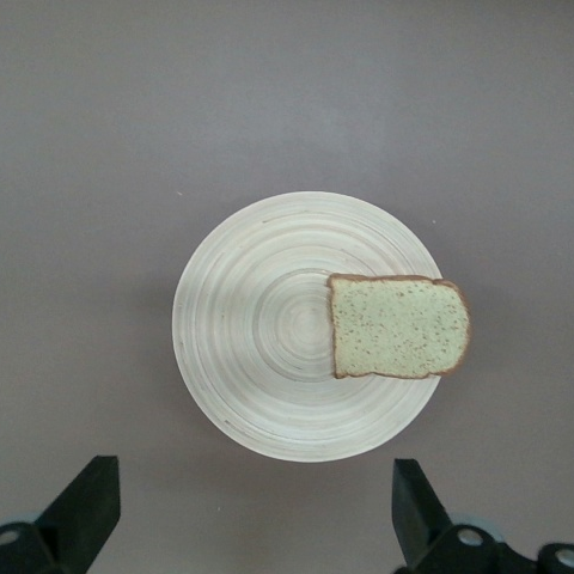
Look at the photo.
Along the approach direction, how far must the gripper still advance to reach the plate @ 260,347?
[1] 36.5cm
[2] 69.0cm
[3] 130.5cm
[1] 36.5cm
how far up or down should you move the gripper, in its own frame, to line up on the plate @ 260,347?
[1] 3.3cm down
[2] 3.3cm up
[1] 3.3cm down
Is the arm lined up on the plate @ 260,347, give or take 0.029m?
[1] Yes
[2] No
[2] No
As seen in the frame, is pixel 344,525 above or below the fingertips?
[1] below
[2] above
[1] below
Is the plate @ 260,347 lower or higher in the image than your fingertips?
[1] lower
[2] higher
[2] higher
